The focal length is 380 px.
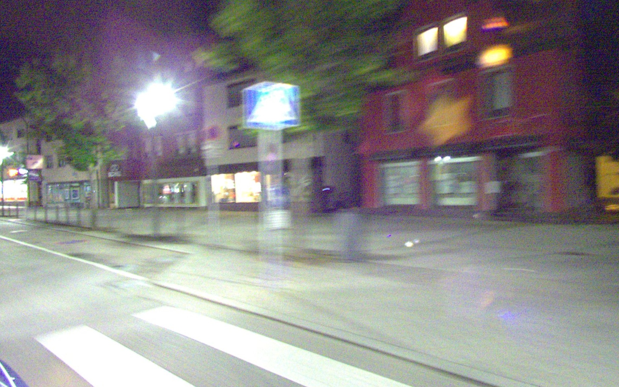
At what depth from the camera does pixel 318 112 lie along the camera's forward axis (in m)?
7.74

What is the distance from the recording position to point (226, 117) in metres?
25.8

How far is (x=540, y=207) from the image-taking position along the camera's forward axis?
45.9 ft

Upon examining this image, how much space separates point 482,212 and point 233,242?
399 inches

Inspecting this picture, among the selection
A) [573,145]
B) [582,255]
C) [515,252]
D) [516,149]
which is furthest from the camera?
[516,149]

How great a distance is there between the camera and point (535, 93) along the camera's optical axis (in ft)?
45.7

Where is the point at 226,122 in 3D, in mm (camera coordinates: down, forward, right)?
(-4719, 25859, -5656)

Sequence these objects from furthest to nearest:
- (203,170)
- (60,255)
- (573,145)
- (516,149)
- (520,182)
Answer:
(203,170), (520,182), (516,149), (573,145), (60,255)

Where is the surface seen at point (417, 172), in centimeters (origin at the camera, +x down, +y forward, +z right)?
(-101, 1823, 518)

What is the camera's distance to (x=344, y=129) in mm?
9126

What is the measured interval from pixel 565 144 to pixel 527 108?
191cm

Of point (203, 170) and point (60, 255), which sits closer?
point (60, 255)

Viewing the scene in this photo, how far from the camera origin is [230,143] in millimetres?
25633

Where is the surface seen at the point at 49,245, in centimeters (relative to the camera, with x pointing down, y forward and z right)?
(156, 1180, -800)

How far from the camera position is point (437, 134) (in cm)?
1675

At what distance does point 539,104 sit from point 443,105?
157 inches

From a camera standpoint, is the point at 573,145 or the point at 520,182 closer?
the point at 573,145

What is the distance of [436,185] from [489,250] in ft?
27.6

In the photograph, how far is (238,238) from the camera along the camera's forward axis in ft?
40.9

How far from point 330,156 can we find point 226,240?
38.9ft

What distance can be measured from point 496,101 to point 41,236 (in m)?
18.3

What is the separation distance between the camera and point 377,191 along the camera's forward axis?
19204mm
